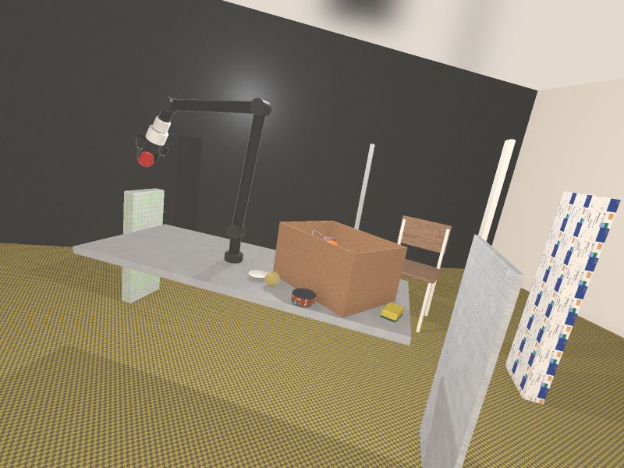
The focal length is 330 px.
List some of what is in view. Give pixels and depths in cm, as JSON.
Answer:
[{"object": "ball", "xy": [271, 279], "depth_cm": 120.7}, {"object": "can", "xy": [303, 297], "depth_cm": 110.8}, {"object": "sponge", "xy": [391, 312], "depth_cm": 111.8}]

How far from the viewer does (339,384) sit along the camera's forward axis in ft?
6.313

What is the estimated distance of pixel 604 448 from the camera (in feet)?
5.775

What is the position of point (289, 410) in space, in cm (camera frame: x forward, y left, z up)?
(167.5, 11.2, -89.2)

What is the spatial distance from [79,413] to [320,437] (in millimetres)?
1078

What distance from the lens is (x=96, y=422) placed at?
143.9 centimetres

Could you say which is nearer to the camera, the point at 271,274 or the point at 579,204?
the point at 271,274

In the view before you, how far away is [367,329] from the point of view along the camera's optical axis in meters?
1.063

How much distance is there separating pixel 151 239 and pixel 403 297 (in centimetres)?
115.5

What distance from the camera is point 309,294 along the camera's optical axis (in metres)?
1.139

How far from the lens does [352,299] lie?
3.590 feet

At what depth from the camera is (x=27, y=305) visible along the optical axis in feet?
7.240

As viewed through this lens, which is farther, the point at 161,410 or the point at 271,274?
the point at 161,410

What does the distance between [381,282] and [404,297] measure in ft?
0.705

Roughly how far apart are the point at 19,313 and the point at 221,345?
130.1 centimetres

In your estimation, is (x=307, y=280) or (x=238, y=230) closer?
(x=307, y=280)

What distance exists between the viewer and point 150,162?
4.848ft

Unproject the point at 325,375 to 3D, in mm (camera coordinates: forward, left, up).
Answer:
(1986, -82, -847)
